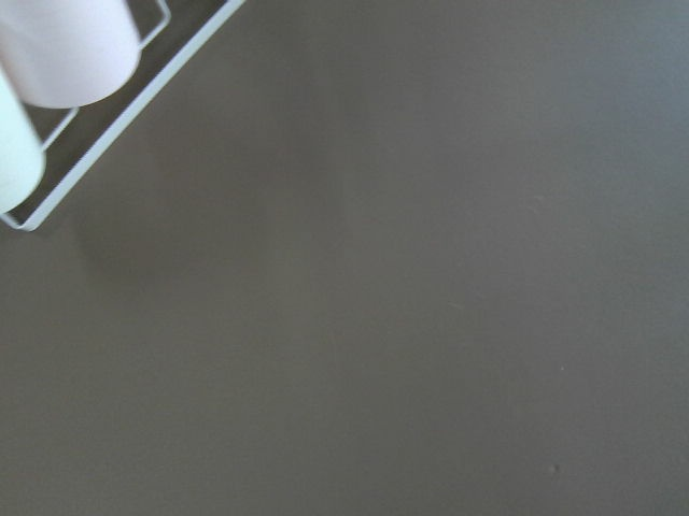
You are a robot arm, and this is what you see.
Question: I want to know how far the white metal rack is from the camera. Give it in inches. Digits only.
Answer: 13.7

